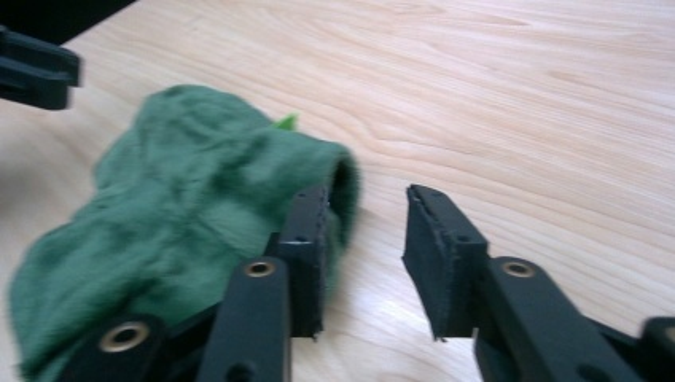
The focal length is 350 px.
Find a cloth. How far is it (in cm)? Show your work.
Position in the image: (183, 215)
Edges: (21, 261), (353, 160)
Span in the image = √((353 - 21)² + (261 - 160)²) = 347 px
Physical span ≈ 15.7 cm
Distance = focal length · physical span / span in the image = 350 · 15.7 / 347 = 15.8 cm
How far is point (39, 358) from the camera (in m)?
0.12
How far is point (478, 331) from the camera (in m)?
0.07
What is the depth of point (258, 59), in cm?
32.1
